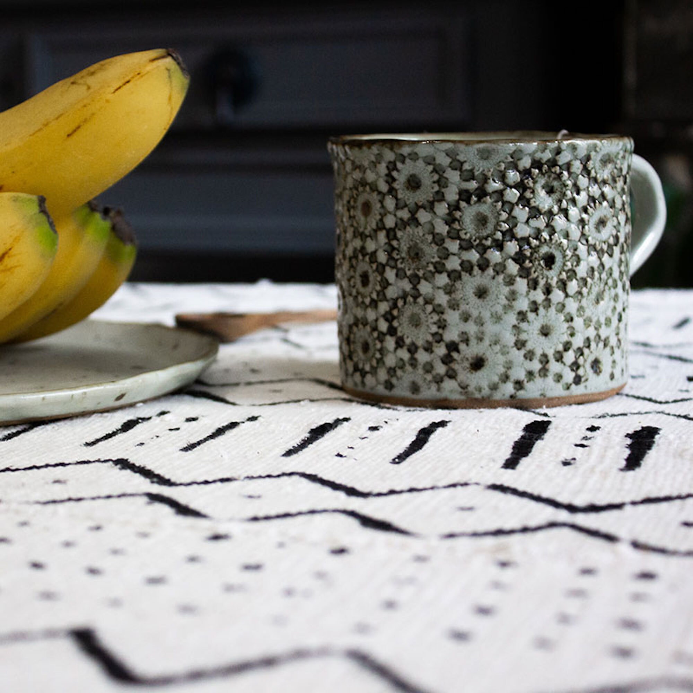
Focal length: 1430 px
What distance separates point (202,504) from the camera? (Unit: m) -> 0.337 metres
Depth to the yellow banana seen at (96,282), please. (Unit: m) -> 0.485 metres
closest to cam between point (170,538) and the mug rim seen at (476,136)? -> Point (170,538)
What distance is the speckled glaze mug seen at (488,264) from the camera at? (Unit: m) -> 0.413 metres
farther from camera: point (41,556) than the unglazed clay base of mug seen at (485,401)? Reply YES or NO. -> NO
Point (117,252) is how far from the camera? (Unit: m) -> 0.485 metres
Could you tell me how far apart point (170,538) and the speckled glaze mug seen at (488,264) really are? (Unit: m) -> 0.141 metres
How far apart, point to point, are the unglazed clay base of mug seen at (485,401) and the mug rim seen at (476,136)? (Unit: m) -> 0.094 metres
